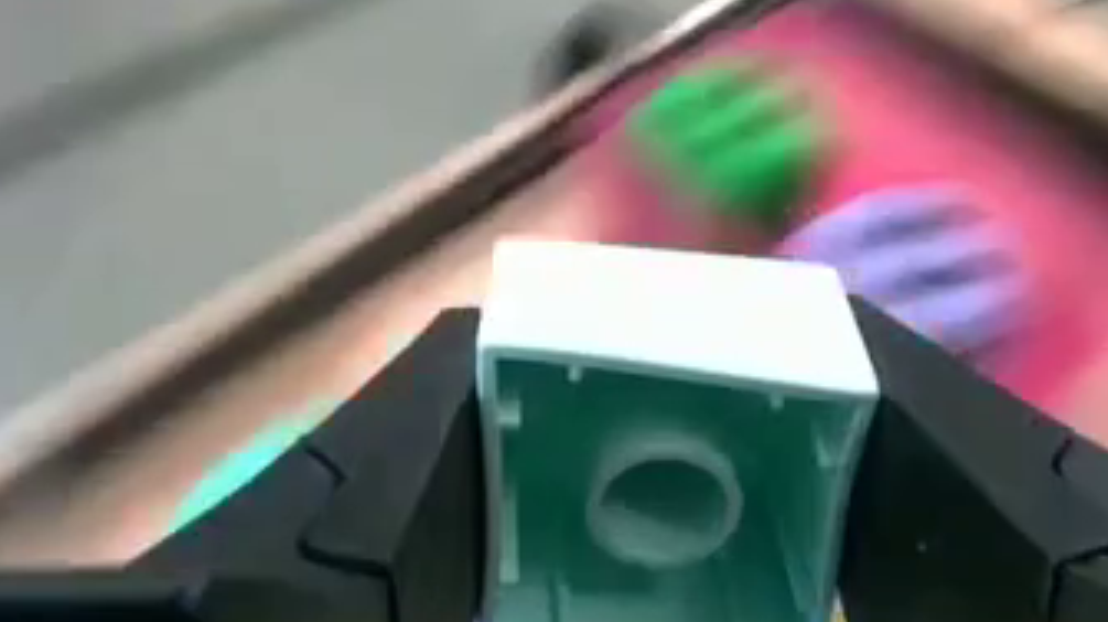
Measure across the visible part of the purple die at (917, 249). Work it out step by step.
Physical size ≈ 9.2 cm
Edge pixels: (839, 205), (1026, 311)
Size in the image = √((1026 − 839)² + (311 − 205)²) = 215 px
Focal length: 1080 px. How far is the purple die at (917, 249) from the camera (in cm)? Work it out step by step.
Depth = focal length × physical size ÷ size in the image = 1080 × 9.2 ÷ 215 = 46.2 cm
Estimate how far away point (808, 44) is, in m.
0.706
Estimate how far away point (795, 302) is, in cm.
9.2
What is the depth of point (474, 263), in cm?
55.6
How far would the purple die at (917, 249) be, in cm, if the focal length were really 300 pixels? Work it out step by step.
Depth = focal length × physical size ÷ size in the image = 300 × 9.2 ÷ 215 = 12.8 cm
